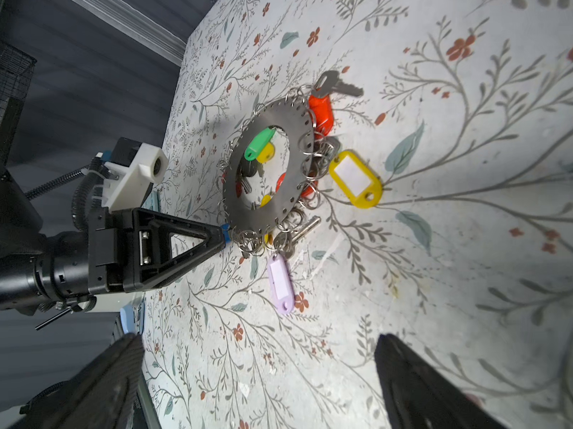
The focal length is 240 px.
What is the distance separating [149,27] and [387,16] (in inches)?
27.52

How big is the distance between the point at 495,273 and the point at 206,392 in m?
0.28

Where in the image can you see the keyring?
[285,119]

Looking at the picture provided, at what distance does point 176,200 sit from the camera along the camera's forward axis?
443mm

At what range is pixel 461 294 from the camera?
12.7cm

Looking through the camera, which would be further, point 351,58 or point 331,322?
point 351,58

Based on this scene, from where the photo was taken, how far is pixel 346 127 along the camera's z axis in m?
0.19

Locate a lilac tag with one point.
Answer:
[281, 282]

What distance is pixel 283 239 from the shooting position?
0.22 metres

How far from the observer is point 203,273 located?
0.31 metres

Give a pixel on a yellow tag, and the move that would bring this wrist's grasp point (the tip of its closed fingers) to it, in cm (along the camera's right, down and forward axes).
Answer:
(356, 180), offset (6.0, -7.1, 7.9)

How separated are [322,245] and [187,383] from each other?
0.811ft

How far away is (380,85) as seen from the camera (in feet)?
0.59

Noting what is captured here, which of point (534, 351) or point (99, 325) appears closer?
point (534, 351)

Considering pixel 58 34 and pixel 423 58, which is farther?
pixel 58 34

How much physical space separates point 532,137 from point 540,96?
0.70 inches

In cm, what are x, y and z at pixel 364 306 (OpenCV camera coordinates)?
(4.7, 5.3, 15.8)

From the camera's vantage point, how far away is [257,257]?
241 millimetres

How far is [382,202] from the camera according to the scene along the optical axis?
6.38 inches

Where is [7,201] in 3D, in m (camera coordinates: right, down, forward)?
(-0.212, -0.009, 0.159)
